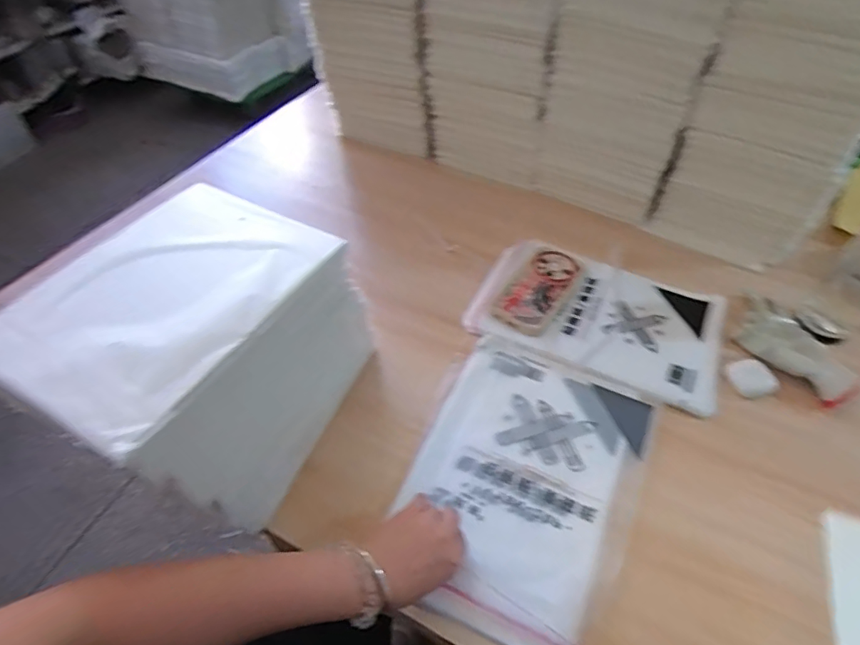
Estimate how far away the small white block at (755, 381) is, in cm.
63.8
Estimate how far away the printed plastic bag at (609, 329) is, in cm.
71.5
